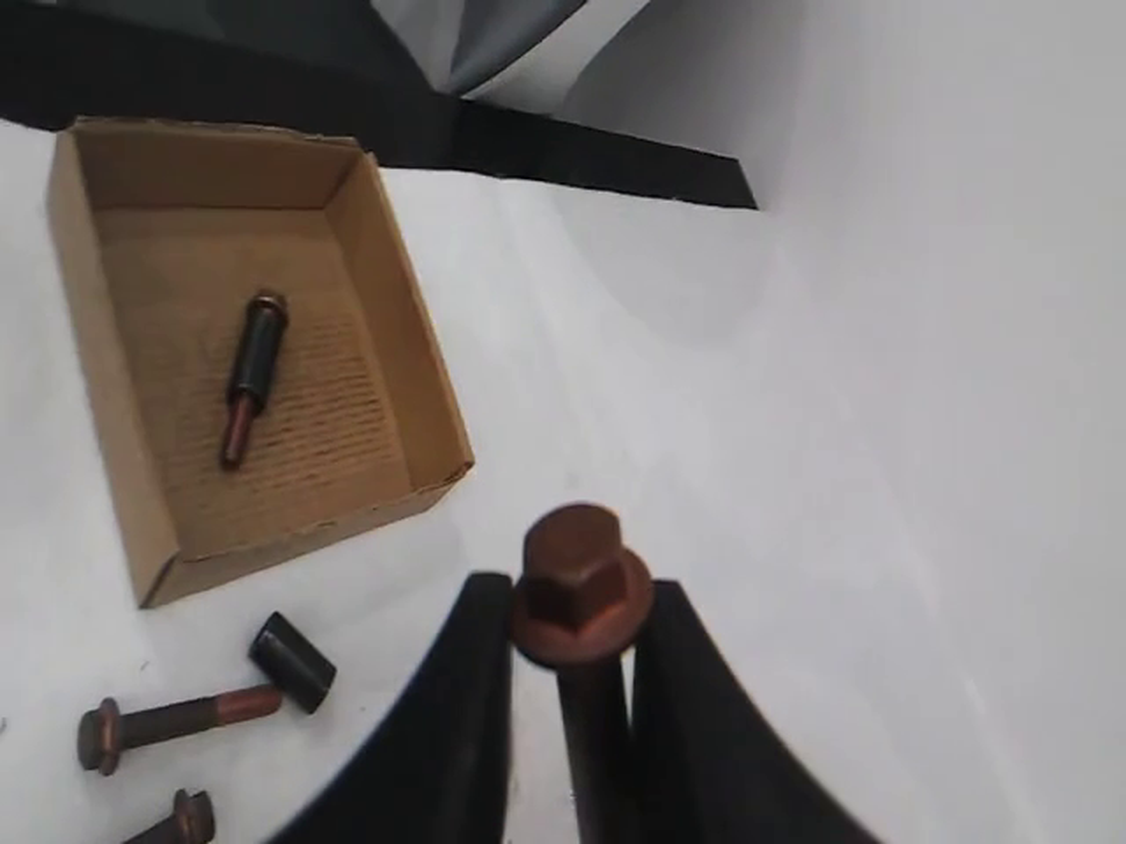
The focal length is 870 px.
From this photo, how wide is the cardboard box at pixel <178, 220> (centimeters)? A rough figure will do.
14 centimeters
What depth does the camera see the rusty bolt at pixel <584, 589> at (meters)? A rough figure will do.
0.10 meters
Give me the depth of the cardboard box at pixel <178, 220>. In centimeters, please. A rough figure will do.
38 centimeters
